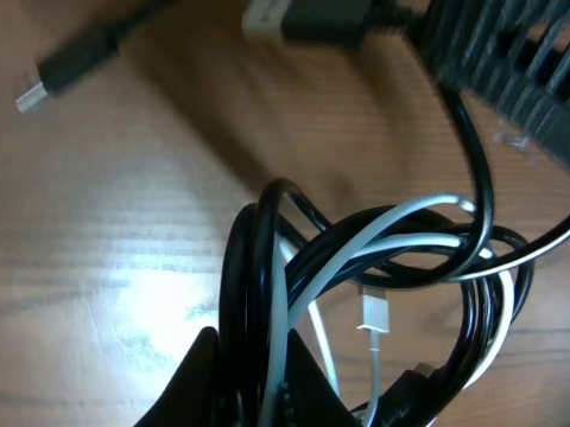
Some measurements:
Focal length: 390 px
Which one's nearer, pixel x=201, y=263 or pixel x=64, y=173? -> Pixel x=64, y=173.
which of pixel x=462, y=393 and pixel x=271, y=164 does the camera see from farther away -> Pixel x=462, y=393.
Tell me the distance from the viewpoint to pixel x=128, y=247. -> Approx. 19.3 centimeters.
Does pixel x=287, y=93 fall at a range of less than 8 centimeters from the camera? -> Nope.
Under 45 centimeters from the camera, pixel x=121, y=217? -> Yep.
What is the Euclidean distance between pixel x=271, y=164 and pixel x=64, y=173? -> Approx. 10.1 centimeters.
